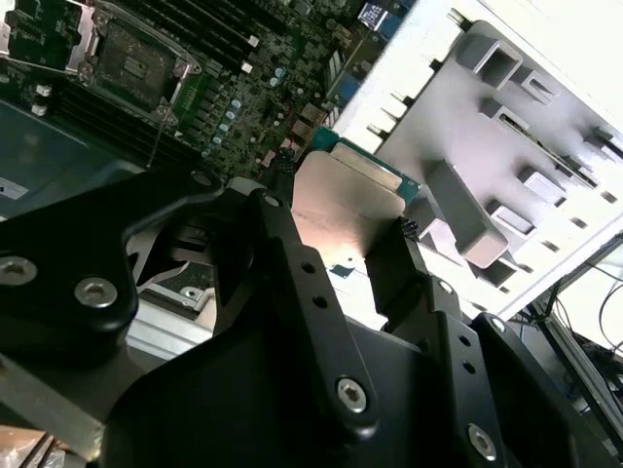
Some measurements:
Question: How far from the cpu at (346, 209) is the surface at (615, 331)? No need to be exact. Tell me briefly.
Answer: roughly 190 centimeters

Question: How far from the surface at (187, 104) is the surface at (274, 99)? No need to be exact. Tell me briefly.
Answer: roughly 8 centimeters

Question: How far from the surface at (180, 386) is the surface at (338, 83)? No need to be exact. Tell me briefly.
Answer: roughly 22 centimeters

